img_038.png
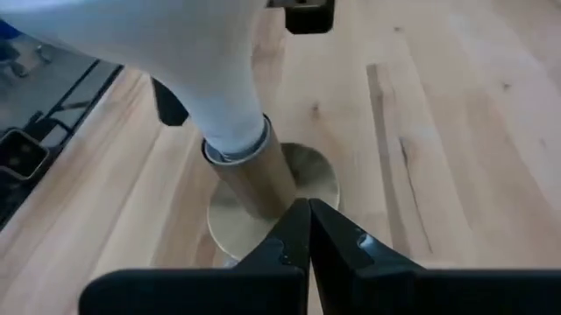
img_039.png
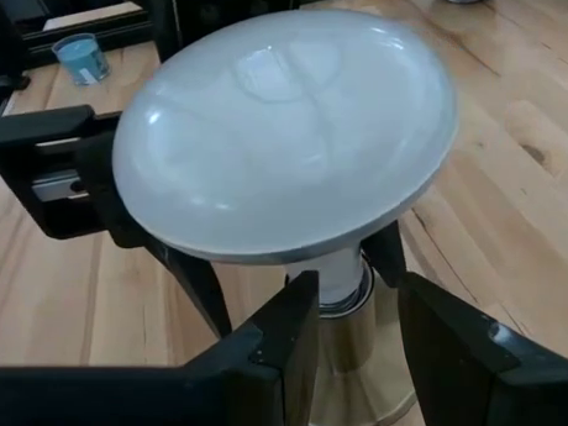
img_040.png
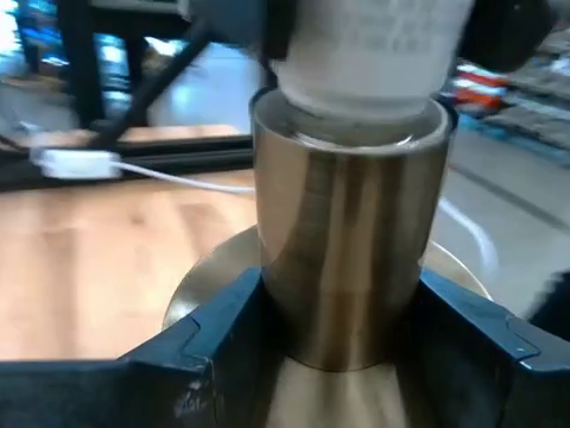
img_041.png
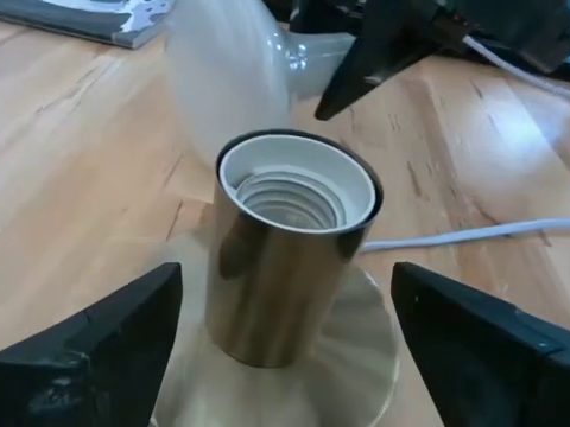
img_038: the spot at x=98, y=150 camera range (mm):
318
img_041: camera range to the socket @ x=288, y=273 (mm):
103
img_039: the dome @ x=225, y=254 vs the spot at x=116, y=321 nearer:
dome @ x=225, y=254
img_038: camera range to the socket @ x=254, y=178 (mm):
155
